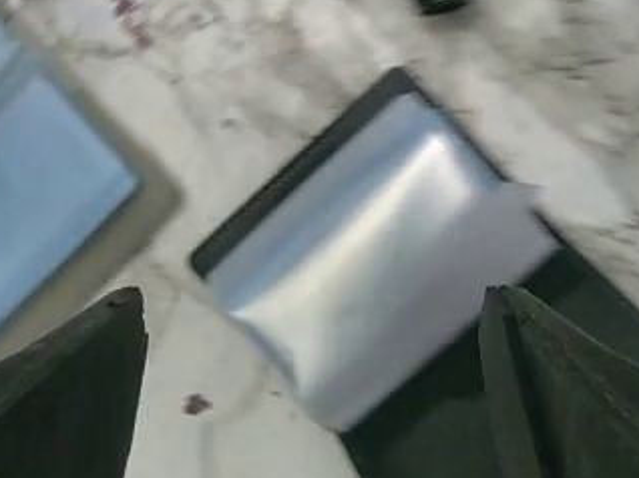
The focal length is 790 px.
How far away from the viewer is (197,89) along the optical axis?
29.2 cm

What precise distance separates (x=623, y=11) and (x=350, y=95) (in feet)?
0.32

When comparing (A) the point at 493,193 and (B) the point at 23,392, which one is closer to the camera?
(B) the point at 23,392

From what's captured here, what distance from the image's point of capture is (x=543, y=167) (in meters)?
0.27

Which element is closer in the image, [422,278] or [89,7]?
[422,278]

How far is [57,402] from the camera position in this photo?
0.11 meters

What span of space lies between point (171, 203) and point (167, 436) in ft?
0.28

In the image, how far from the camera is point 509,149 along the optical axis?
269mm

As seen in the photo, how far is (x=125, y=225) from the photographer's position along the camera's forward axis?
0.956 ft

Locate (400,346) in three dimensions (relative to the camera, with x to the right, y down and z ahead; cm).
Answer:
(2.7, 3.5, 25.7)

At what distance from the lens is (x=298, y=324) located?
0.26 m

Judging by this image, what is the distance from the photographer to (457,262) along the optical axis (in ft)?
0.82

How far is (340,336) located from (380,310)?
0.02 m

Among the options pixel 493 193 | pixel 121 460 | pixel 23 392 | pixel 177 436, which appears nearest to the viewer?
pixel 23 392

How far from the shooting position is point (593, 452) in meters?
0.09

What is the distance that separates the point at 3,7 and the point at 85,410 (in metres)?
0.24

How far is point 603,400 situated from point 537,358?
2.4 centimetres

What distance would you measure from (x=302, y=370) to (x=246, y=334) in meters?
0.03

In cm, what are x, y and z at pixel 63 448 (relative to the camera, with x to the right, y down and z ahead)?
(-3.5, 2.8, 10.9)

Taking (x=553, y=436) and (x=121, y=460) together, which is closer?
(x=553, y=436)

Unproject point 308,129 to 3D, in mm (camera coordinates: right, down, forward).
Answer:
(-4, -40, 283)

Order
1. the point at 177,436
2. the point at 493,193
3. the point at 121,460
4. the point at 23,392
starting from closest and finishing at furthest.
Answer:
1. the point at 23,392
2. the point at 121,460
3. the point at 493,193
4. the point at 177,436

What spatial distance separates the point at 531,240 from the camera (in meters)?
0.25
